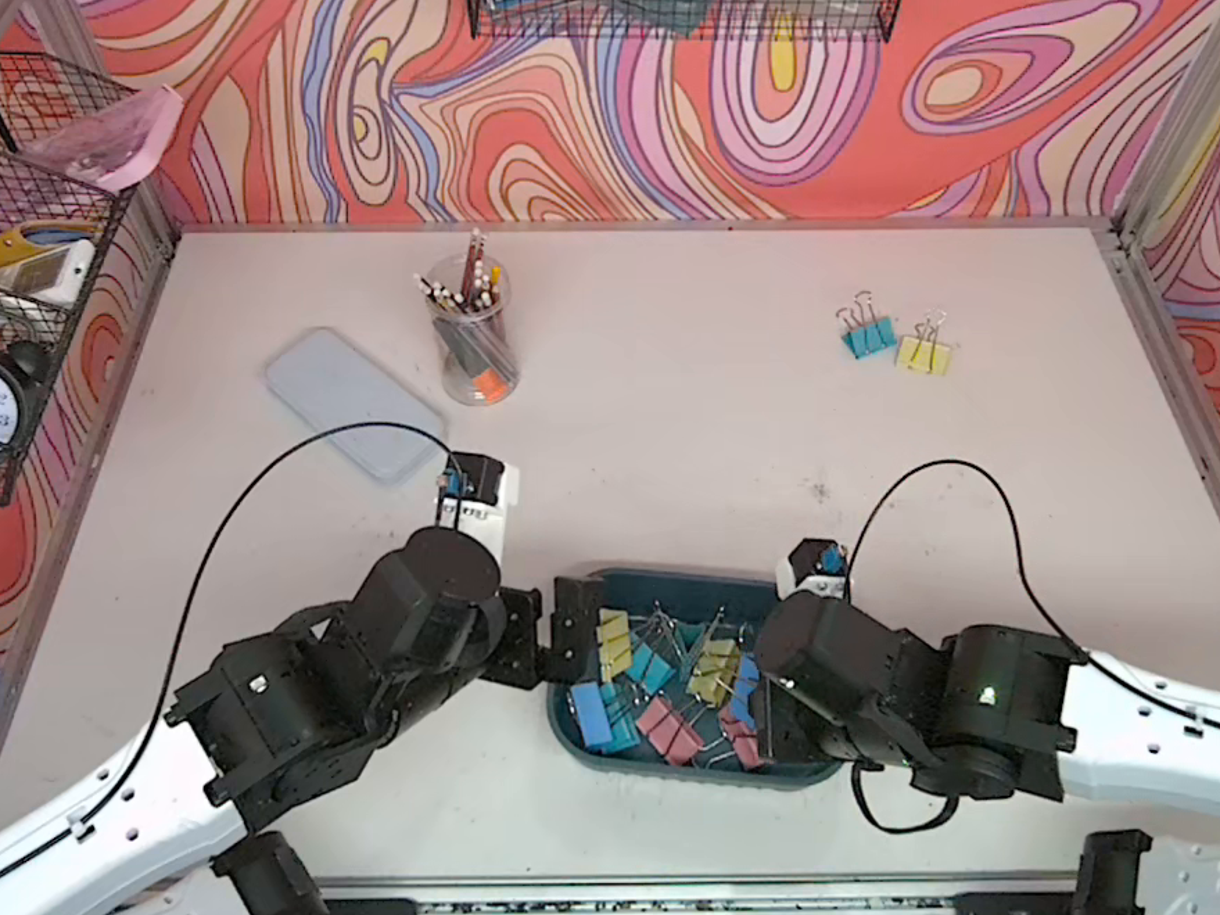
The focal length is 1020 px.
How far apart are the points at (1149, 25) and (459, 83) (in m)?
0.73
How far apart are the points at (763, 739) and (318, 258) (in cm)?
82.4
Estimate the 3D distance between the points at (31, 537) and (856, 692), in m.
0.82
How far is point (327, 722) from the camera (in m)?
0.52
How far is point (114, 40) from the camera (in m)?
1.06
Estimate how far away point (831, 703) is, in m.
0.59
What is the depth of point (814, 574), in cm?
71.0
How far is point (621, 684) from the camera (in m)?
0.86
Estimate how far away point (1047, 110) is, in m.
1.15
